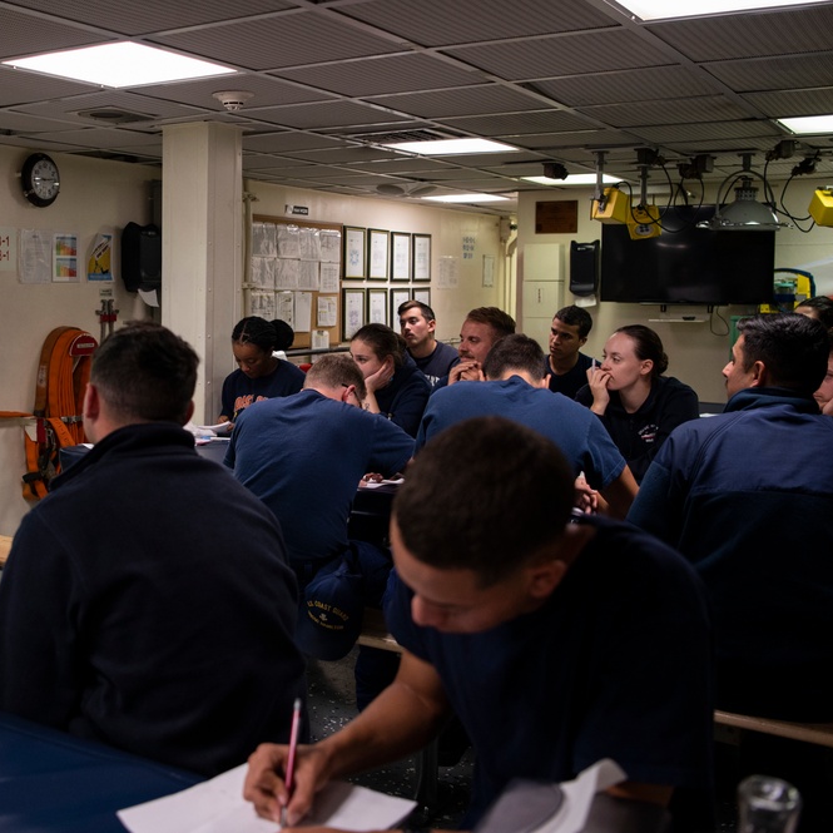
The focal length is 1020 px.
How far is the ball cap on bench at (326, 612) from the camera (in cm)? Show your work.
Edge pixels: (346, 551), (334, 661)
Physical size ≈ 33.9 cm
Apparent size = √((346 − 334)² + (661 − 551)²) = 111 px
Distance from the camera = focal length × physical size ÷ apparent size = 1020 × 33.9 ÷ 111 = 311.5 cm
